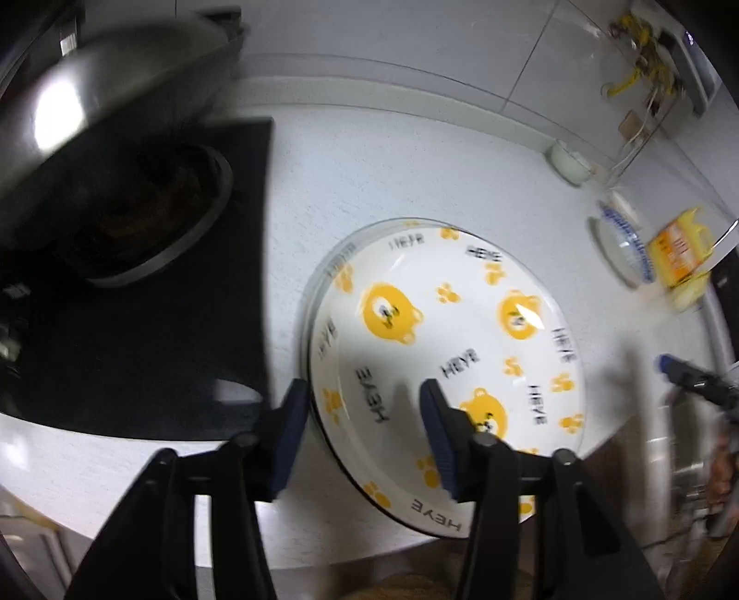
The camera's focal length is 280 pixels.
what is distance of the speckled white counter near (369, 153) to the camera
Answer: It's 302 millimetres away.
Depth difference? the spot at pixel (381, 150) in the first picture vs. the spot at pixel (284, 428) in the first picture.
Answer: Around 225 millimetres, I think.
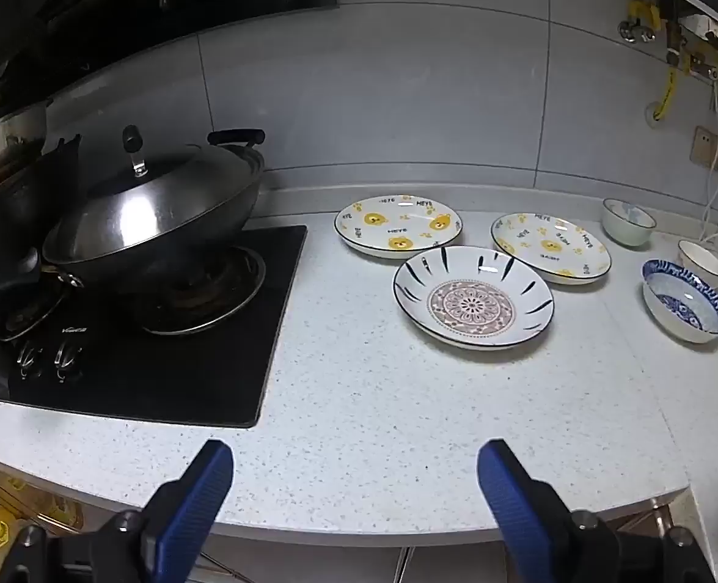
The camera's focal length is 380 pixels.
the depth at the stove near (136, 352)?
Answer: Roughly 386 millimetres from the viewpoint.
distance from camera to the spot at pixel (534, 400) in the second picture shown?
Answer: Somewhere near 310 millimetres.
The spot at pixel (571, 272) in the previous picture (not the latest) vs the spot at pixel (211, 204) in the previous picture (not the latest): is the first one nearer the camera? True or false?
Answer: false
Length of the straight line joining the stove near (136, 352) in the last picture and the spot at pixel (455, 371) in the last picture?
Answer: Roughly 360 millimetres.
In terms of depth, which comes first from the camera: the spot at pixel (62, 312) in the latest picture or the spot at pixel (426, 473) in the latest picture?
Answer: The nearer one is the spot at pixel (426, 473) in the latest picture.
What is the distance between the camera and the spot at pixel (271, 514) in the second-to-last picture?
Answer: Somewhere near 125 millimetres.
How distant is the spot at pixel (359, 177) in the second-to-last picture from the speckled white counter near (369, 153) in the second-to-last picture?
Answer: That's roughly 56 millimetres.
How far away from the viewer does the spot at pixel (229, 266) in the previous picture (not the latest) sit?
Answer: It's about 190 millimetres away.
